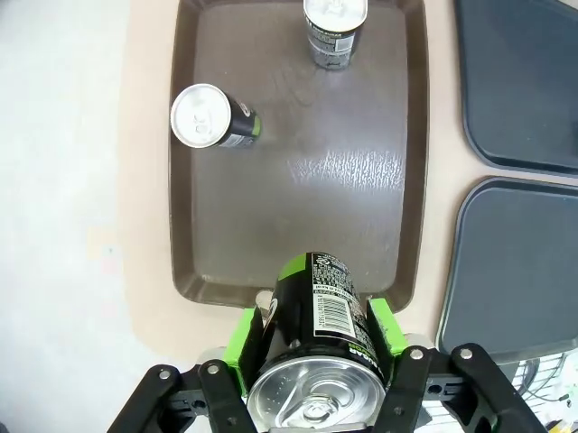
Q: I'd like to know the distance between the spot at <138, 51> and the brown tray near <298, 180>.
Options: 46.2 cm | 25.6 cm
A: 25.6 cm
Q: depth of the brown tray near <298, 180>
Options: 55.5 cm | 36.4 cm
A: 36.4 cm
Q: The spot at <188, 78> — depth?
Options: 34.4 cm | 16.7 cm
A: 34.4 cm
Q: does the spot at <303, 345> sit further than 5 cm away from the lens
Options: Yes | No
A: Yes
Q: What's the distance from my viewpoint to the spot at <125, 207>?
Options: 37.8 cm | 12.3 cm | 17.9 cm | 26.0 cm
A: 37.8 cm
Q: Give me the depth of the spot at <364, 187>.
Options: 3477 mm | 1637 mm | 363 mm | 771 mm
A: 363 mm
